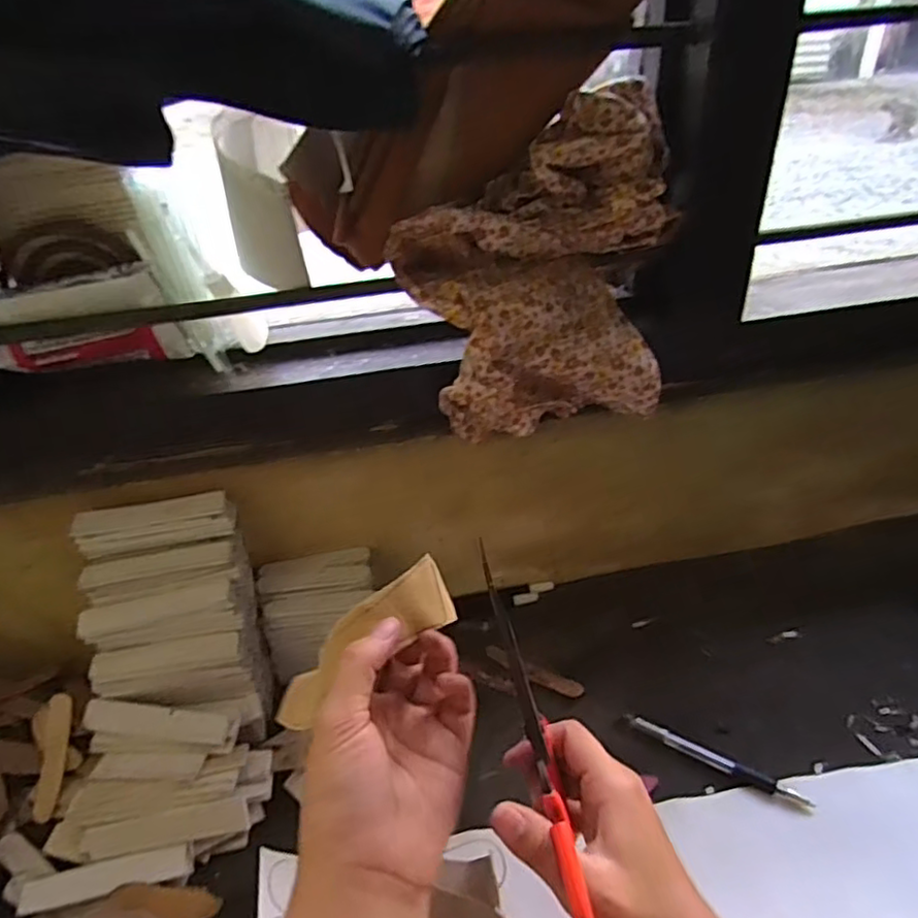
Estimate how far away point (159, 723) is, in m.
0.475
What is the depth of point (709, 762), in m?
0.473
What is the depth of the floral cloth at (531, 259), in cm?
46.7
